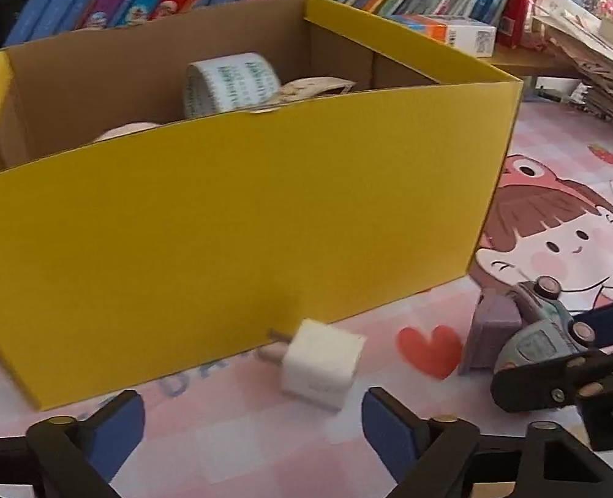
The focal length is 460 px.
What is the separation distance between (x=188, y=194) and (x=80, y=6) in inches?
13.28

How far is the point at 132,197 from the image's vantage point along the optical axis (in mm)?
132

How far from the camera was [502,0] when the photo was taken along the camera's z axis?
49.8 cm

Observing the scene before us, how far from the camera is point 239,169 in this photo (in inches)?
5.63

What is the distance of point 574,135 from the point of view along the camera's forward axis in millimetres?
435

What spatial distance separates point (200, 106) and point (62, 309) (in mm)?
188

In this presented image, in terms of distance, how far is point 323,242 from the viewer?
0.597 feet

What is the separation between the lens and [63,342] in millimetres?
154

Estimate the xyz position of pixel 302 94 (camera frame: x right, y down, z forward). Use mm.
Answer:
(-1, -77, 220)

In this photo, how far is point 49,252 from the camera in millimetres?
129

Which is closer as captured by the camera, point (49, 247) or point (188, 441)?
point (49, 247)

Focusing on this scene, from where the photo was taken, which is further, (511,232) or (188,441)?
(511,232)

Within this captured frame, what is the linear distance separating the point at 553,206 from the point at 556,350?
0.196 m

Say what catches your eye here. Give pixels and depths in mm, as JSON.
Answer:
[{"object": "tape roll", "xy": [231, 84], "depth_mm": 265}, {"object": "yellow box", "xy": [206, 231], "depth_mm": 153}, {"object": "white charger cube", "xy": [321, 366], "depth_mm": 175}, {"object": "truck", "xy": [518, 329], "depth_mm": 180}]

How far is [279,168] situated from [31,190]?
0.079m

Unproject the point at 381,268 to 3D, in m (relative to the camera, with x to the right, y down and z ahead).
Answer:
(0.035, 0.009, 0.211)

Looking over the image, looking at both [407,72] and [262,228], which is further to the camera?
[407,72]

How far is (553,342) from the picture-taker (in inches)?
6.52
